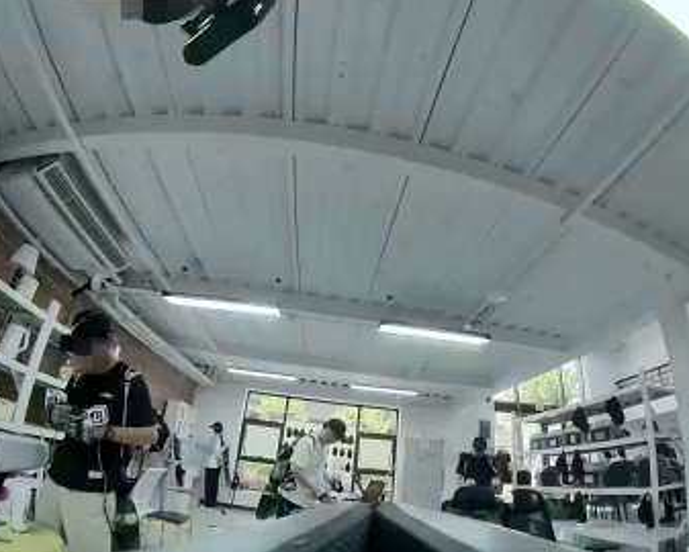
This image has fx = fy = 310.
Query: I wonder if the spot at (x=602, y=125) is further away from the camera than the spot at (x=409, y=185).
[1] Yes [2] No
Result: 2
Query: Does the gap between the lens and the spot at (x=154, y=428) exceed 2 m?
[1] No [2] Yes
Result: 1
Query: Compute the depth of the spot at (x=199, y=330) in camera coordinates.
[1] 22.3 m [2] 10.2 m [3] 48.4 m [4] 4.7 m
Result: 4
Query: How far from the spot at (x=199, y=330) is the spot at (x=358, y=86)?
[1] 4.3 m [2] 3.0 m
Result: 1
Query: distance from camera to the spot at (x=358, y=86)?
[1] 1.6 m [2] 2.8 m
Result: 1
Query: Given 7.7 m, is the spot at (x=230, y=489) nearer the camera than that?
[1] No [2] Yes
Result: 2
